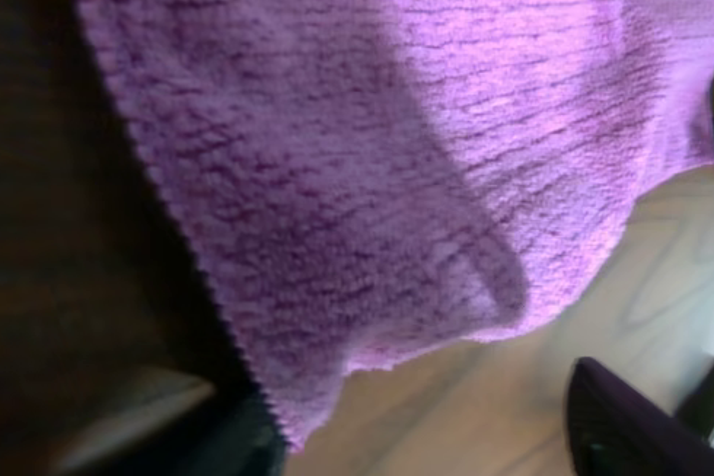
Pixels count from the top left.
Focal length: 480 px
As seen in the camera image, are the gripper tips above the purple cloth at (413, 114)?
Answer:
no
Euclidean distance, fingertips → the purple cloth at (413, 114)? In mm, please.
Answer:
57 millimeters
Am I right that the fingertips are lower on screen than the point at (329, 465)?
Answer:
no
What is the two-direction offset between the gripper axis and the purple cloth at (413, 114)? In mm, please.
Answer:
left by 2 millimeters and up by 46 millimeters
